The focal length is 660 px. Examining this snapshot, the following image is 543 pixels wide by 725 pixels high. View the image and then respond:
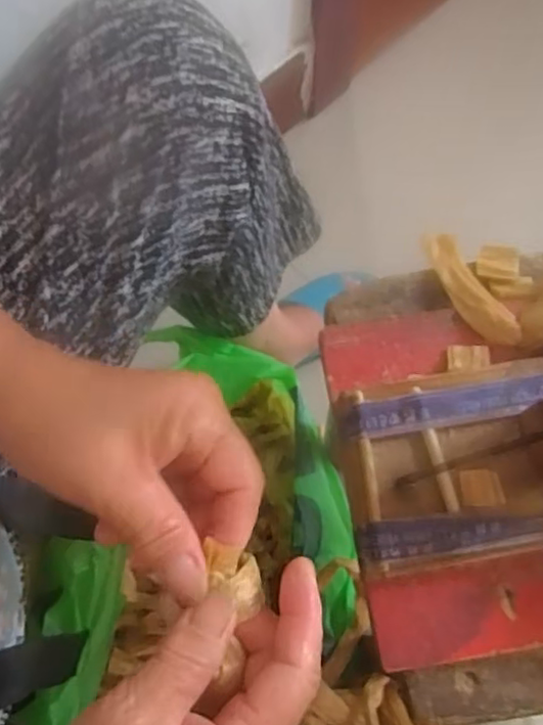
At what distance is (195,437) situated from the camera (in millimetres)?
248

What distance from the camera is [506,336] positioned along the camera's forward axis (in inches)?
12.82

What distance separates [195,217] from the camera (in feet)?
1.328

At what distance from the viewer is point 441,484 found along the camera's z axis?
282 millimetres

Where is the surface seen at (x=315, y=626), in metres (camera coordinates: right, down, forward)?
(0.016, 0.098, 0.231)

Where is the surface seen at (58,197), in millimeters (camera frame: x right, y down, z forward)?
(-110, -82, 359)

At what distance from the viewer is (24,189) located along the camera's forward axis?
35.8 centimetres

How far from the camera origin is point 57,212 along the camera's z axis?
14.17 inches

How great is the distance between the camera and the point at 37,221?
1.188 ft

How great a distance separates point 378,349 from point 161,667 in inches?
7.30

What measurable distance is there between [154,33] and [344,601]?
44.1 centimetres

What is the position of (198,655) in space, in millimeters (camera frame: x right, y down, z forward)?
(-26, 108, 227)

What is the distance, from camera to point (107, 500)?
23.6cm

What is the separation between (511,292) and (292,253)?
0.292m

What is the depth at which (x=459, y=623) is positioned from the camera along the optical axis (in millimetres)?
285

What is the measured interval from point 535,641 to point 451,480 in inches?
3.33

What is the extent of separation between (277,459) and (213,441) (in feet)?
1.283
